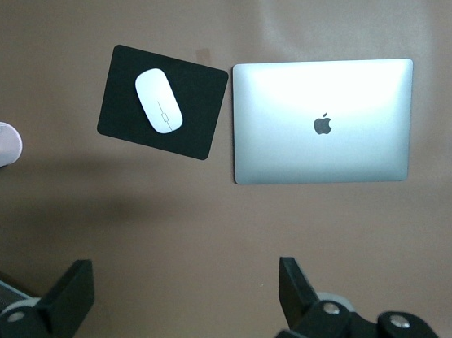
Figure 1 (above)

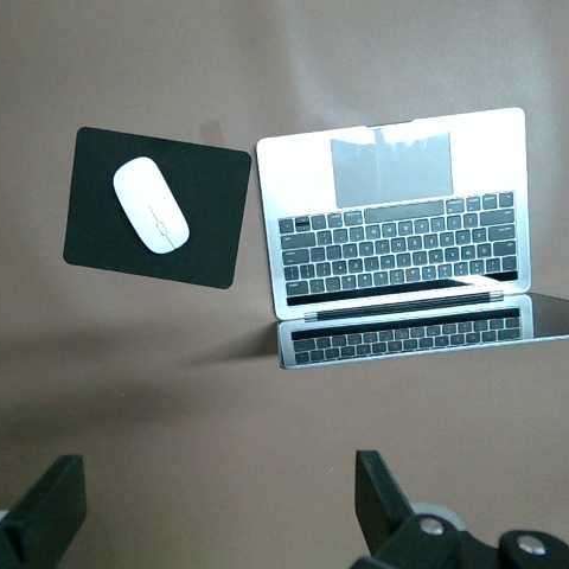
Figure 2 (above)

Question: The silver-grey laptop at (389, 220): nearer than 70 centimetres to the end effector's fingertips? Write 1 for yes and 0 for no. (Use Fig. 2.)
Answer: 1

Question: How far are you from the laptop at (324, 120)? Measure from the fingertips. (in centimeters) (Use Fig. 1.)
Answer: 44.8 centimetres

